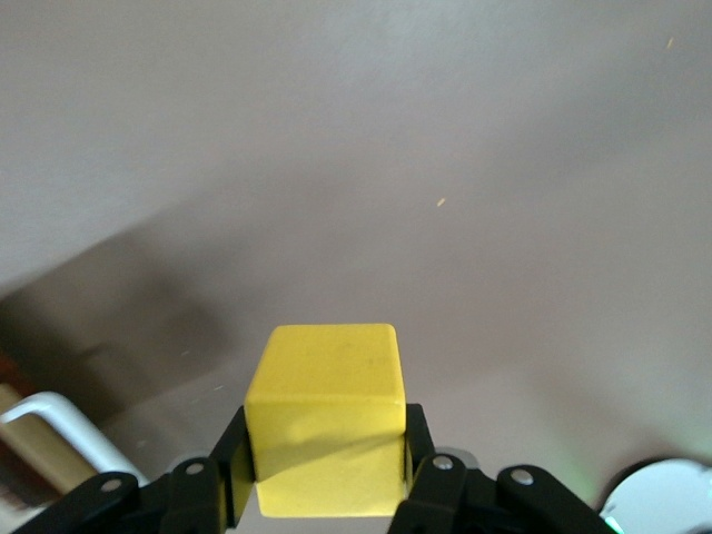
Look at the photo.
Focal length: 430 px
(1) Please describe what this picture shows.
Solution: A black robotic gripper holds a yellow block above a plain grey surface, with a few partly visible objects near the lower corners.
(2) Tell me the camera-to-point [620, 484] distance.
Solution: Its depth is about 0.562 metres.
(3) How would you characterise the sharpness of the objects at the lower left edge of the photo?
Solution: Somewhat blurred
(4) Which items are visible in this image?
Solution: A yellow block, black gripper fingers, a white curved bar, and a pale round object are visible.
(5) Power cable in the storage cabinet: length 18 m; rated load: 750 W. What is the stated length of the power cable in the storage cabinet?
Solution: 18 m
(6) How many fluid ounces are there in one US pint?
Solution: 16 fluid ounces
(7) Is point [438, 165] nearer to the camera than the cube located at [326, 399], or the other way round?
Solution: the cube located at [326, 399]
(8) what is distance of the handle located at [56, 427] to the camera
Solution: Depth: 0.319 metres.
